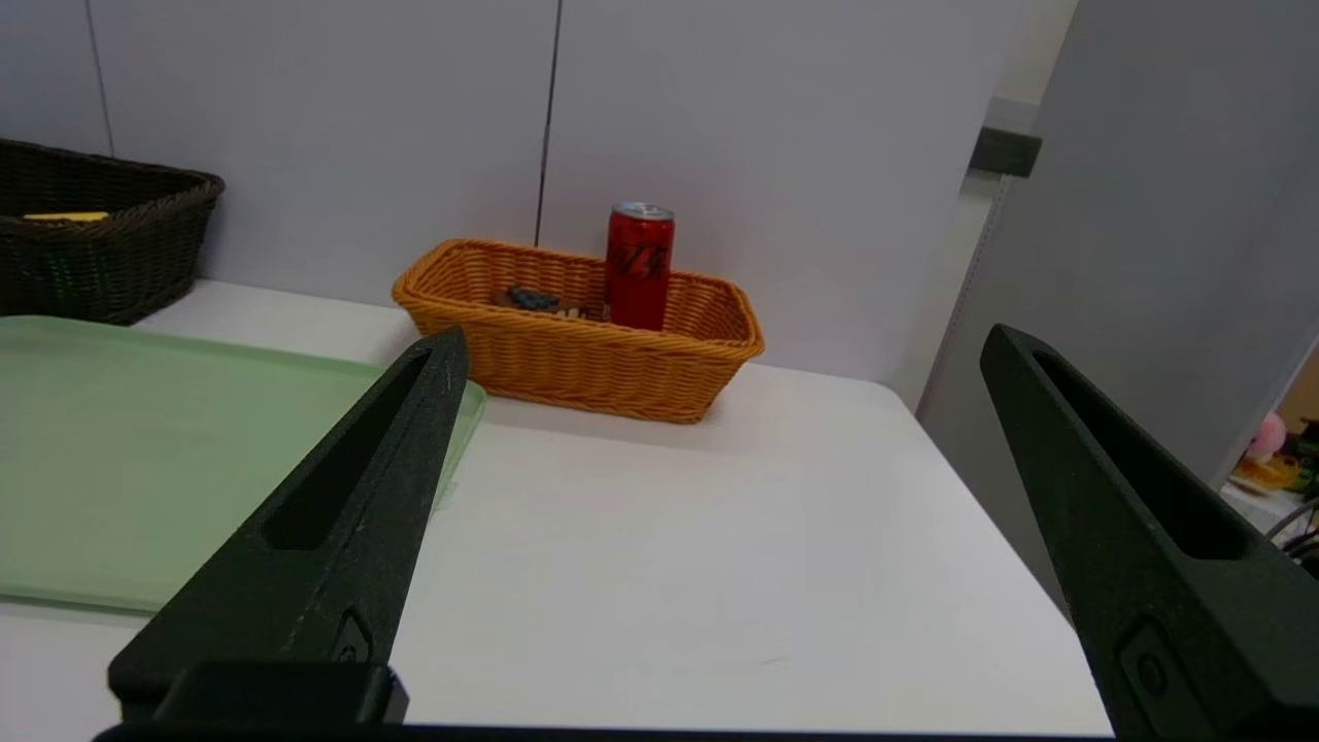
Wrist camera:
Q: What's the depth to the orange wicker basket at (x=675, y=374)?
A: 53.0 cm.
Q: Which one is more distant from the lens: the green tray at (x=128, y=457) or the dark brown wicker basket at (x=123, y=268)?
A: The dark brown wicker basket.
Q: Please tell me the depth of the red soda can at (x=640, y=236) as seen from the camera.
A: 56.5 cm.
